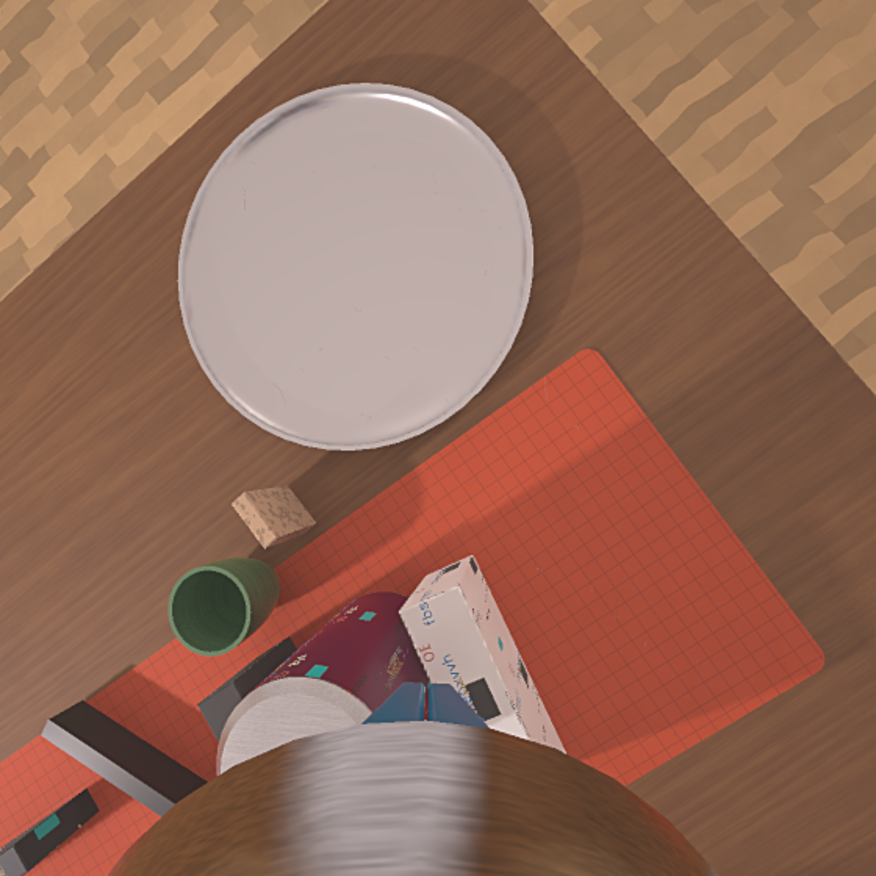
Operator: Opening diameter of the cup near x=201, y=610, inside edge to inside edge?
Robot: 4.1 centimeters
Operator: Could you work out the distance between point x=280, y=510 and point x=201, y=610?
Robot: 7.4 centimeters
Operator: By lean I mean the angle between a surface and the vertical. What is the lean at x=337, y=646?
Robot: 0°
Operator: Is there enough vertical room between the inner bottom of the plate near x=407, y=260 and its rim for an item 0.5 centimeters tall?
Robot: yes
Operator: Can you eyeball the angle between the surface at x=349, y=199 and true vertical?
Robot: 90°
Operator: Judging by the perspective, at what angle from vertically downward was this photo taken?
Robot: 9°
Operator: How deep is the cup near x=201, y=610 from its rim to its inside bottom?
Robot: 4.3 centimeters
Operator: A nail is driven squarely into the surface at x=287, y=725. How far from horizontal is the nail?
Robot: 90°
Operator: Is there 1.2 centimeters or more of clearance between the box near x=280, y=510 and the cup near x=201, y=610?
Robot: yes
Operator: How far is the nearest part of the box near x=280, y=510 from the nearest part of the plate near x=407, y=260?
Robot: 2.7 centimeters
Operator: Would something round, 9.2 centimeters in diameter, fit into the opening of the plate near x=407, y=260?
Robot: yes
